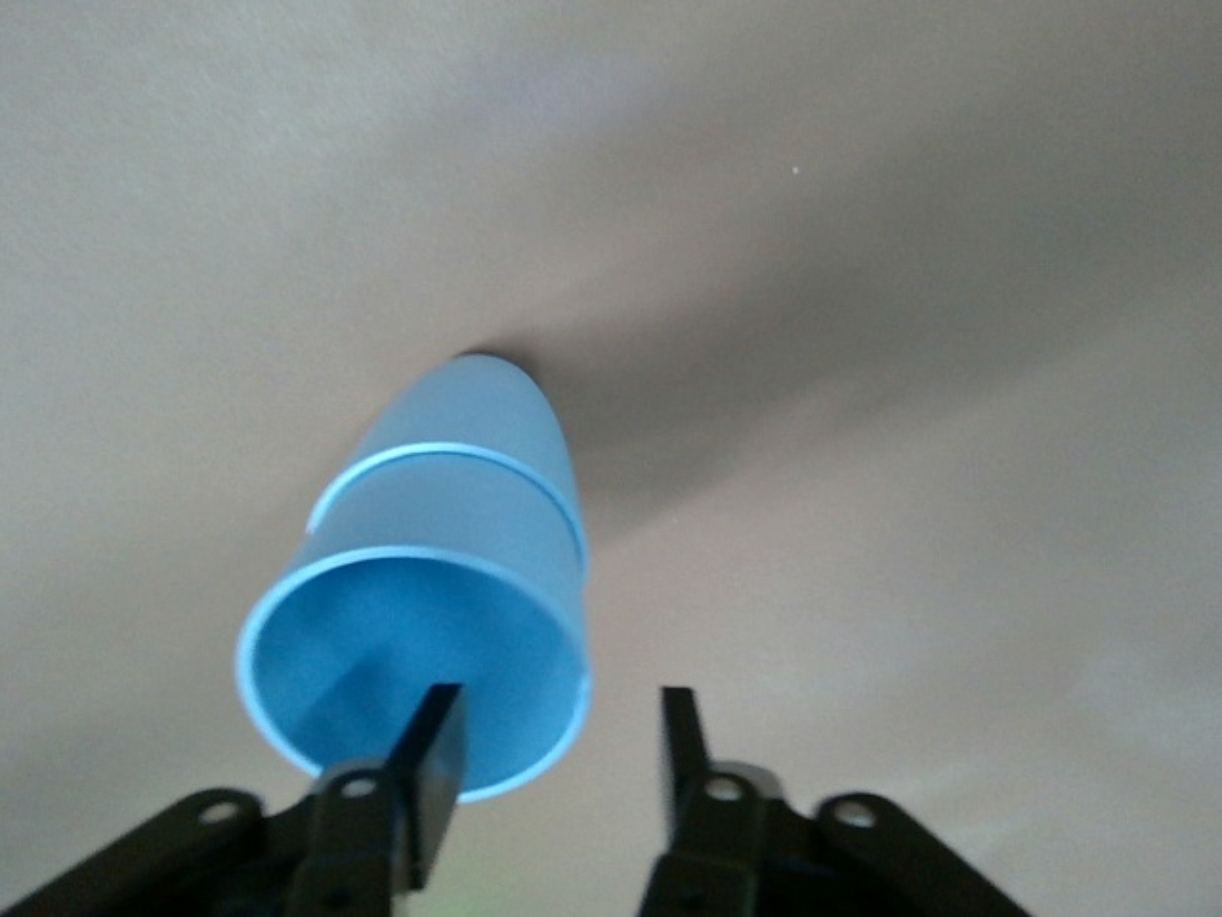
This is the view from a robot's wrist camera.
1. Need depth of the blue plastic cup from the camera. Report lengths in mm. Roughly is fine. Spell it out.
One hundred forty-seven millimetres
